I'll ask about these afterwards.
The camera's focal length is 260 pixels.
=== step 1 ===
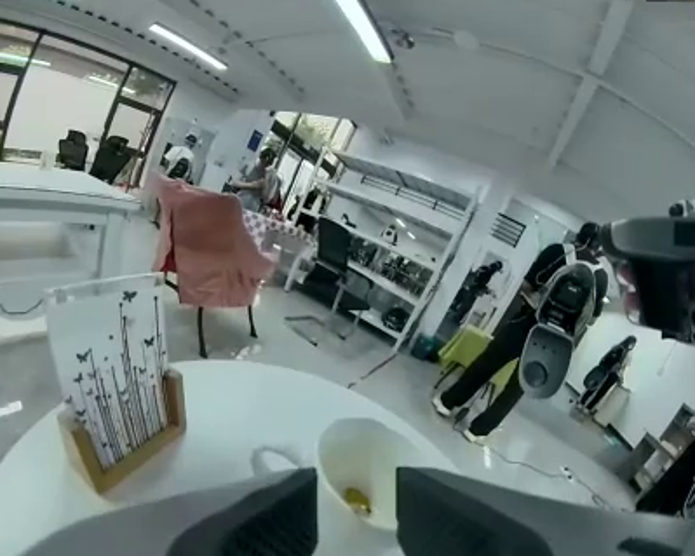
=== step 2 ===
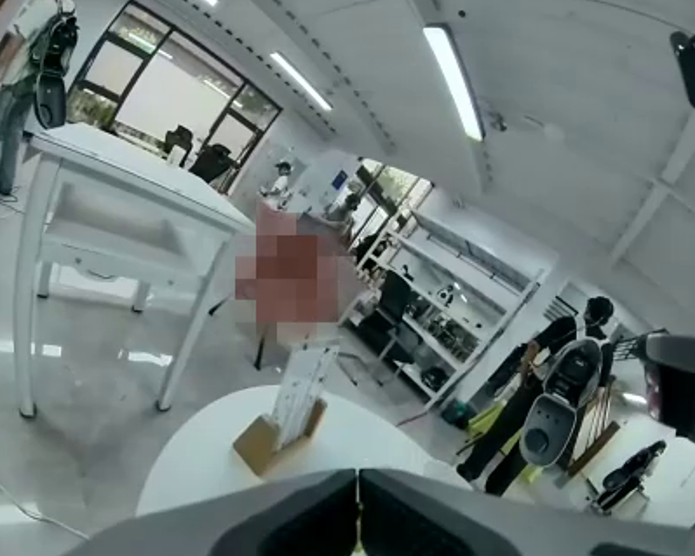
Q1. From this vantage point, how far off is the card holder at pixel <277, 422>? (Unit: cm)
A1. Roughly 21cm.

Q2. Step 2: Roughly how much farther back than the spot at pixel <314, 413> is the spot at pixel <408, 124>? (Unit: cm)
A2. The spot at pixel <408, 124> is 322cm farther back.

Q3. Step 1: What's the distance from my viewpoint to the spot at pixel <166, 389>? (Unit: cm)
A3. 19cm from the camera.

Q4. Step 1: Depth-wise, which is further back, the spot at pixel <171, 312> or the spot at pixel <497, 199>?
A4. Looks like the spot at pixel <497, 199>.

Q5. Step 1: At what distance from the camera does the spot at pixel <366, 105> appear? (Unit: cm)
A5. Close to 354cm.

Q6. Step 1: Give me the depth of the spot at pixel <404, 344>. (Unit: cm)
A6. That's 296cm.

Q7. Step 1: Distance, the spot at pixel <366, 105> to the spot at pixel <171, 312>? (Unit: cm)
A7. Close to 359cm.

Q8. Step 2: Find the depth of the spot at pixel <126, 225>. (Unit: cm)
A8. I'd estimate 70cm.

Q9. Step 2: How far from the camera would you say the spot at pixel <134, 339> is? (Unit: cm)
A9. Close to 102cm.

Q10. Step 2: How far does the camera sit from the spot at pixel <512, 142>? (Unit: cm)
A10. Its depth is about 242cm.

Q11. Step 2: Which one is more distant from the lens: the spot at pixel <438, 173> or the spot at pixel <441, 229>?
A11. I think the spot at pixel <438, 173>.

